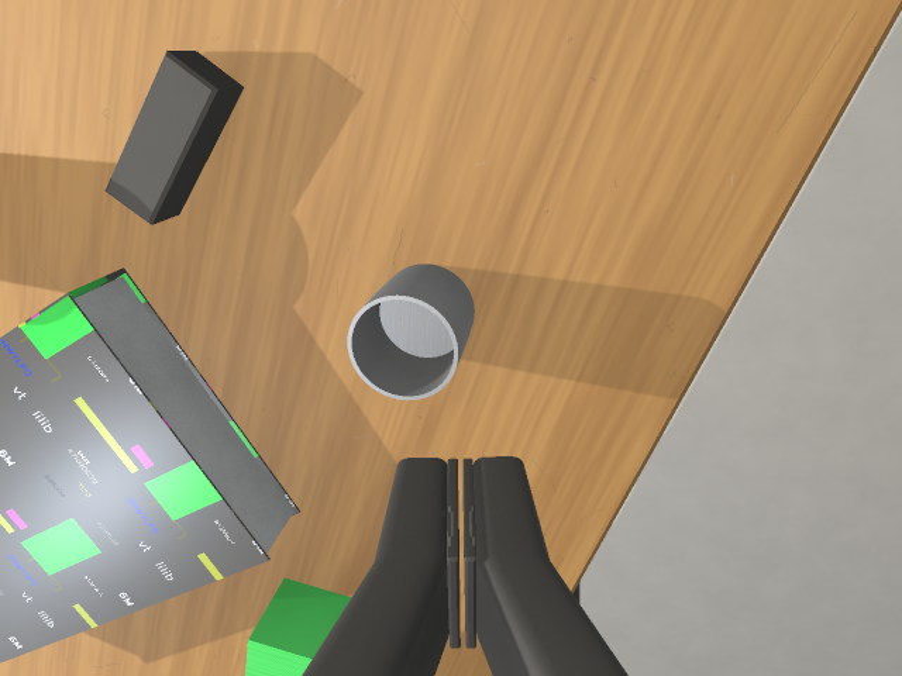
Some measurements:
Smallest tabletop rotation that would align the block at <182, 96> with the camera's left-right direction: 54°
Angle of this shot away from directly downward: 25°
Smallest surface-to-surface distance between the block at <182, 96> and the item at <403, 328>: 7 cm
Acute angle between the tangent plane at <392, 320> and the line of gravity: 90°
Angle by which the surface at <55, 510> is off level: 0°
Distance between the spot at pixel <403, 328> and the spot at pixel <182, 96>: 10 cm
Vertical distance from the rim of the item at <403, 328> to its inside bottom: 3 cm
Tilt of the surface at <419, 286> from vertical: 0°
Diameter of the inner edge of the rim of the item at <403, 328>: 3 cm
